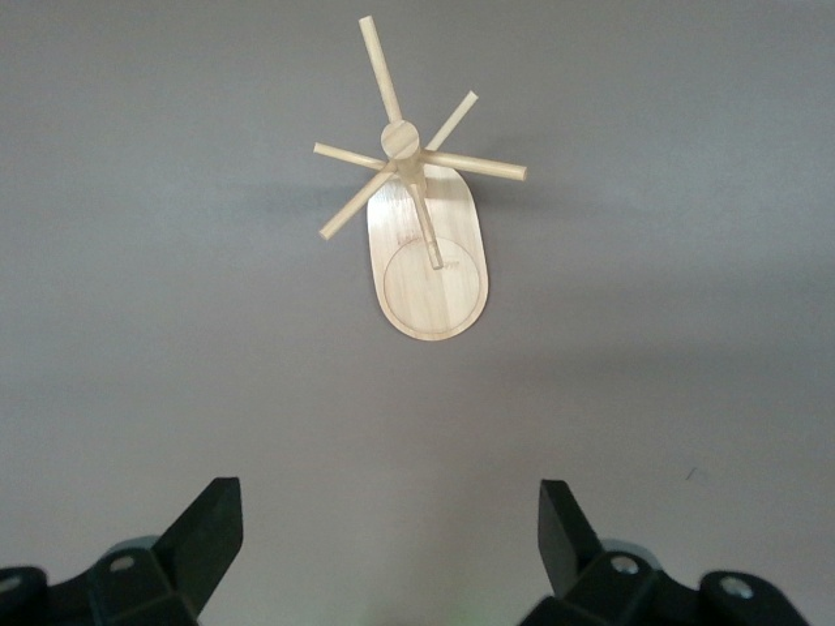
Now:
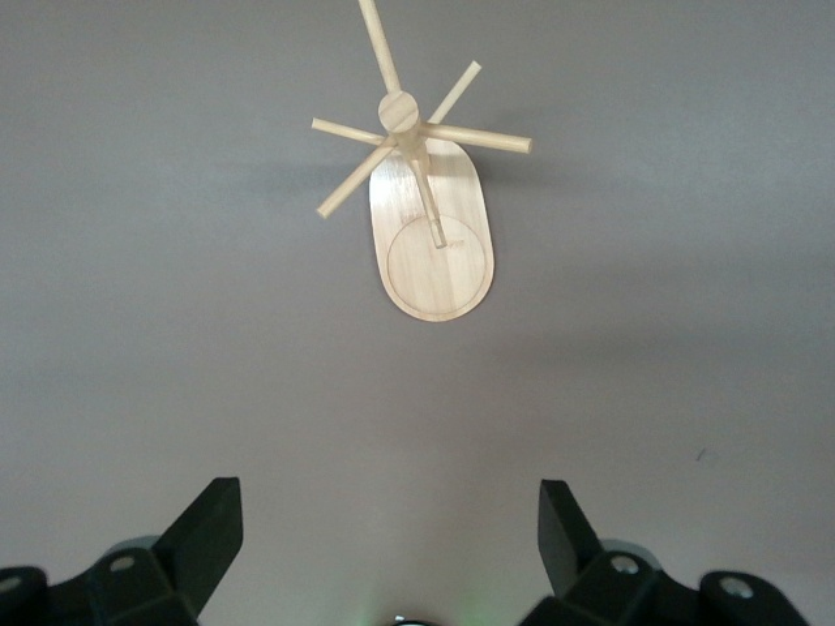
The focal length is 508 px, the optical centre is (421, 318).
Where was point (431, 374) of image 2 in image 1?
[425, 393]
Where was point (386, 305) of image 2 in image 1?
[383, 324]
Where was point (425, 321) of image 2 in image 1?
[421, 340]
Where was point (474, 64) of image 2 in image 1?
[471, 94]
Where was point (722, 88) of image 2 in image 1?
[706, 119]
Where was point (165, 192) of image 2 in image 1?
[166, 211]
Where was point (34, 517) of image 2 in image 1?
[23, 535]
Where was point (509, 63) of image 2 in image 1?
[503, 92]
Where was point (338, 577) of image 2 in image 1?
[331, 596]
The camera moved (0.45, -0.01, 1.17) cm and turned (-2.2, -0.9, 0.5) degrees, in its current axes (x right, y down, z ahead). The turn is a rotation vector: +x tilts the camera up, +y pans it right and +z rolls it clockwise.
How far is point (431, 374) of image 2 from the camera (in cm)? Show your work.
In image 1: (425, 393)
Lens distortion: small
With the camera's turn undone = (425, 393) rotated by (2.2, 0.9, -0.5) degrees = (434, 373)
Disparity in x = 434 - 431 = 3 px, too small to triangulate
Depth ≈ 64.4 cm
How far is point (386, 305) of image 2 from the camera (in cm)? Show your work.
In image 1: (383, 324)
Lens distortion: small
With the camera's turn undone = (383, 324) rotated by (2.2, 0.9, -0.5) degrees = (391, 305)
Disparity in x = 391 - 386 = 5 px, too small to triangulate
Depth ≈ 62.9 cm
